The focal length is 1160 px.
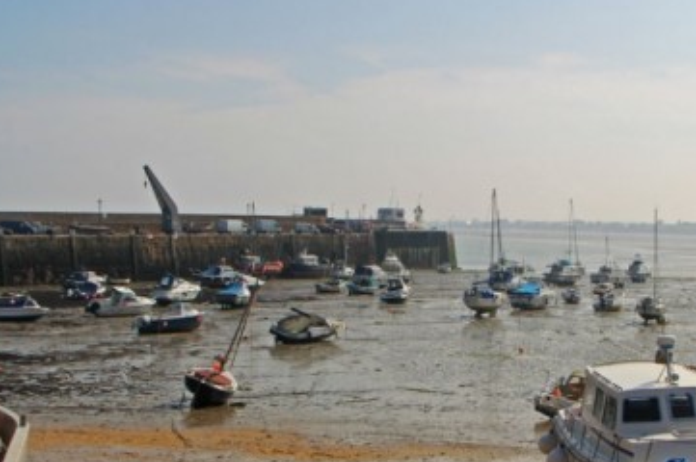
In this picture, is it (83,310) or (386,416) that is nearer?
(386,416)

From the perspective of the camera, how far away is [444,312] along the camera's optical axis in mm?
74825

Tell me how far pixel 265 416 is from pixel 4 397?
28.1 ft

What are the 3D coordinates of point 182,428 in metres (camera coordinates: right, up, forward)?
(-4.32, -5.18, 30.53)

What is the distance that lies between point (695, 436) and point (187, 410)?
792 inches

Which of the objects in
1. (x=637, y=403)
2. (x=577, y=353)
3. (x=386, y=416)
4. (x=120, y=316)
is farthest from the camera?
(x=120, y=316)

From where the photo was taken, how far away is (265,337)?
57.1 metres

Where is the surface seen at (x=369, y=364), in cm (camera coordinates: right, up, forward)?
(85, -539, 4645)

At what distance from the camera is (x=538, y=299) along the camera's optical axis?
79.0 meters

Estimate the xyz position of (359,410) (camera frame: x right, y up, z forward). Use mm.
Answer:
(335, -5314, 33988)

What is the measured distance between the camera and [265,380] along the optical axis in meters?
41.9

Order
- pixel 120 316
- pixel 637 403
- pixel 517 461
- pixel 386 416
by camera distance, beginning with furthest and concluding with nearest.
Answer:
pixel 120 316 > pixel 386 416 > pixel 517 461 > pixel 637 403

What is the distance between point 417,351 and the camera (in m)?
51.9

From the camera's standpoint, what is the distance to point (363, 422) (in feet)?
104

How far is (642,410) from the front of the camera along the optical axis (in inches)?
671

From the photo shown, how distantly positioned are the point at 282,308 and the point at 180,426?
4568cm

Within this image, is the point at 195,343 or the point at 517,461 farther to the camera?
the point at 195,343

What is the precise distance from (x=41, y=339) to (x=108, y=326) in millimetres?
7430

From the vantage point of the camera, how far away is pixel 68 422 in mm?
31230

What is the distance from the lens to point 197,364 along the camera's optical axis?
151ft

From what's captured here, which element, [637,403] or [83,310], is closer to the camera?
[637,403]

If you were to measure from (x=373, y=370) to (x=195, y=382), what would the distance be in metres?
11.7

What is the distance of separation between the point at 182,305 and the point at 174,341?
52.4ft
